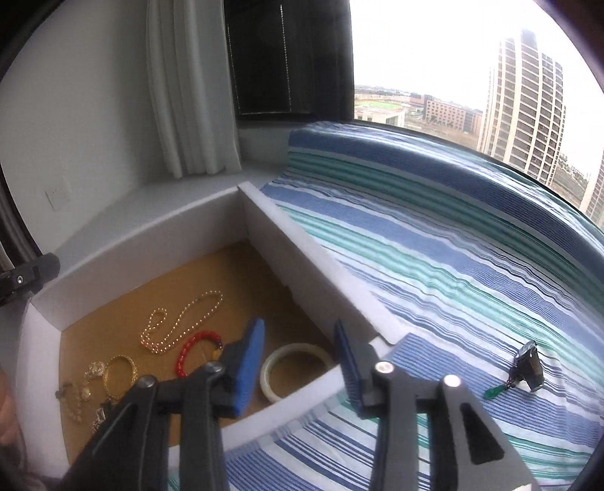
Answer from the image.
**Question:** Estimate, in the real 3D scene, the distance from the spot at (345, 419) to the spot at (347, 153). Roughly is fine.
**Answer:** 50 cm.

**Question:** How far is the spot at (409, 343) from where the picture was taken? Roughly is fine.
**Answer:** 24 cm.

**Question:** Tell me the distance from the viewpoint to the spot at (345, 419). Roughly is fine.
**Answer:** 18 cm.

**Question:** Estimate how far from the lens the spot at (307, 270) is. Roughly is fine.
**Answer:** 22 cm.

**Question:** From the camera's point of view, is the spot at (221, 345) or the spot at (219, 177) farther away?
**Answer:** The spot at (219, 177).

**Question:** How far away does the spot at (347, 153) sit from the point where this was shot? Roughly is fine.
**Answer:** 48 cm.

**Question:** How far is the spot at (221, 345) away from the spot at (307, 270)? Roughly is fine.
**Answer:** 14 cm.

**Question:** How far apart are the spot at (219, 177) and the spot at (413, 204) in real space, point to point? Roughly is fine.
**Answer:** 52 cm.

